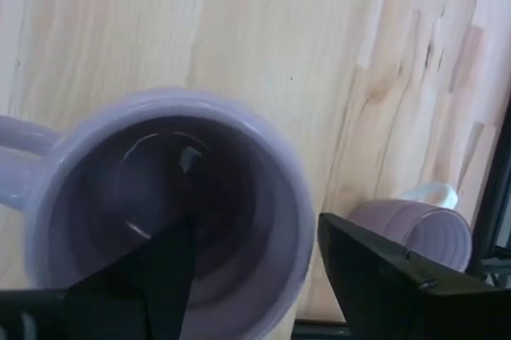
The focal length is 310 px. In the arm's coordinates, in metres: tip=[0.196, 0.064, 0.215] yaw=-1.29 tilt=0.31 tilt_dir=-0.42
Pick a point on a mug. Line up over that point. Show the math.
Mug: pixel (423, 226)
Going straight down, the gripper lands at: (195, 162)
Offset right in the picture: about 0.209 m
Offset up in the picture: about -0.055 m
Picture right, in the arm's axes = (cos(yaw), sin(yaw)) = (cos(-1.29), sin(-1.29)) = (0.277, -0.961)
Picture up, in the arm's axes = (-sin(yaw), cos(yaw)) = (0.961, 0.277)
Move = offset right * picture right + offset up * picture up = 0.209 * (0.277, -0.961) + (-0.055) * (0.961, 0.277) = (0.005, -0.216) m
Goal = tip + move = (0.196, 0.064) + (0.005, -0.216) = (0.201, -0.152) m
Distance to move = sqrt(0.005^2 + (-0.216)^2) = 0.216 m
Lined up before moving (within 0.02 m)? 0.216 >= 0.02, so no
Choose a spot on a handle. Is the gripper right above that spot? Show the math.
Handle: pixel (436, 188)
Going straight down, the gripper lands at: (195, 162)
Offset right in the picture: about 0.327 m
Offset up in the picture: about -0.040 m
Picture right, in the arm's axes = (cos(yaw), sin(yaw)) = (cos(-1.29), sin(-1.29)) = (0.277, -0.961)
Picture up, in the arm's axes = (-sin(yaw), cos(yaw)) = (0.961, 0.277)
Move = offset right * picture right + offset up * picture up = 0.327 * (0.277, -0.961) + (-0.040) * (0.961, 0.277) = (0.052, -0.325) m
Goal = tip + move = (0.196, 0.064) + (0.052, -0.325) = (0.248, -0.261) m
Distance to move = sqrt(0.052^2 + (-0.325)^2) = 0.329 m
Lined up (within 0.02 m)? 0.329 >= 0.02, so no
